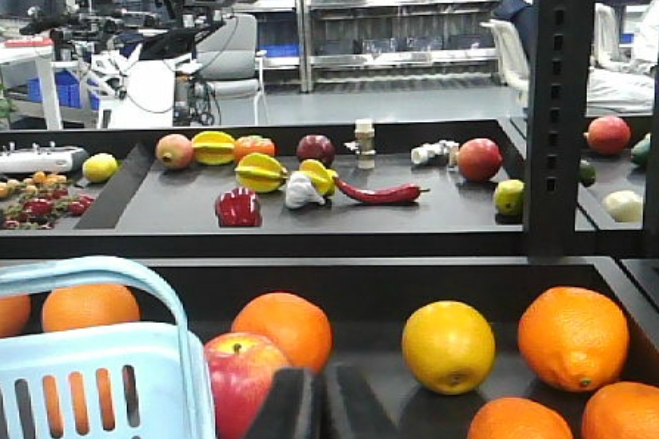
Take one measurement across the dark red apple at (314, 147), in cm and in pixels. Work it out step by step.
True span ≈ 7.6 cm
Edges: (298, 144), (335, 153)
Span in the image = √((335 - 298)² + (153 - 144)²) = 38 px
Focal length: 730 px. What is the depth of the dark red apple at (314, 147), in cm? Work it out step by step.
Depth = focal length · true span / span in the image = 730 · 7.6 / 38 = 146.0 cm
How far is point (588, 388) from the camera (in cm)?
63.3
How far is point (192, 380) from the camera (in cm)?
39.2
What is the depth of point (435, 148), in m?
1.457
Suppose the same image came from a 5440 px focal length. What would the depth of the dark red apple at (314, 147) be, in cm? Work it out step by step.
Depth = focal length · true span / span in the image = 5440 · 7.6 / 38 = 1088.0 cm
